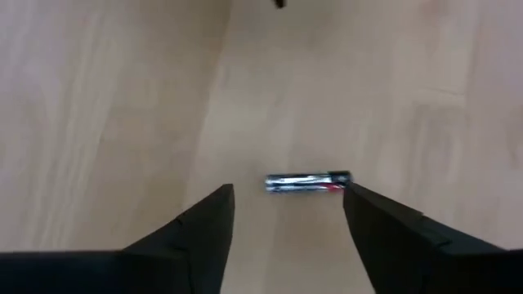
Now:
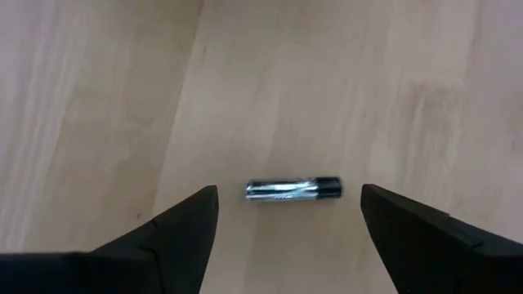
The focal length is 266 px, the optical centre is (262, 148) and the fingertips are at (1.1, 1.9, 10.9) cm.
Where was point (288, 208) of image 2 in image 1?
[304, 199]
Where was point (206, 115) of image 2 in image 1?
[228, 126]
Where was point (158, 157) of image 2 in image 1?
[187, 165]
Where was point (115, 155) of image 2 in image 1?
[148, 165]
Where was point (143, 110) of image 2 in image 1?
[172, 125]
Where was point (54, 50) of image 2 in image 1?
[91, 74]
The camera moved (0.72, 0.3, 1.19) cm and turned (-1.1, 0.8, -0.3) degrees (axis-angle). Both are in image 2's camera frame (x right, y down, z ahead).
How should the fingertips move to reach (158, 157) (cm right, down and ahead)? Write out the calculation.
Match in image 1: (187, 165)
Lens distortion: small
Corrected for the turn = (187, 165) rotated by (1.1, -0.8, 0.3) degrees = (183, 160)
Disparity in x = 183 − 158 = 25 px
Pixels from centre = 183 − 262 = -79 px
Depth = (focal length × move right − pixels from centre × move ahead) ÷ disparity = (266 × 0.72 − (-79) × 1.19) ÷ 25 = (191.52 − (-94.01)) ÷ 25 = 285.53 ÷ 25 = 11.4 cm
Right of the camera = (x − centre x) × depth ÷ focal length = (158 − 262) × 11.4 ÷ 266 = -4.5 cm
Down from the camera = (y − centre y) × depth ÷ focal length = (157 − 148) × 11.4 ÷ 266 = 0.4 cm
Offset = (right, down, depth) − fingertips = (-4.5, 0.4, 11.4) − (1.1, 1.9, 10.9) = (-5.6, -1.5, 0.5) cm
Between the fingers? no
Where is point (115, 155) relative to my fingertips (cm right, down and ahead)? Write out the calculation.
Match in image 1: (148, 165)
Lens distortion: small
Corrected for the turn = (148, 165) rotated by (1.1, -0.8, 0.3) degrees = (144, 159)
Disparity in x = 144 − 115 = 29 px
Pixels from centre = 144 − 262 = -118 px
Depth = (focal length × move right − pixels from centre × move ahead) ÷ disparity = (266 × 0.72 − (-118) × 1.19) ÷ 29 = (191.52 − (-140.42)) ÷ 29 = 331.94 ÷ 29 = 11.4 cm
Right of the camera = (x − centre x) × depth ÷ focal length = (115 − 262) × 11.4 ÷ 266 = -6.3 cm
Down from the camera = (y − centre y) × depth ÷ focal length = (155 − 148) × 11.4 ÷ 266 = 0.3 cm
Offset = (right, down, depth) − fingertips = (-6.3, 0.3, 11.4) − (1.1, 1.9, 10.9) = (-7.4, -1.6, 0.5) cm
Between the fingers? no
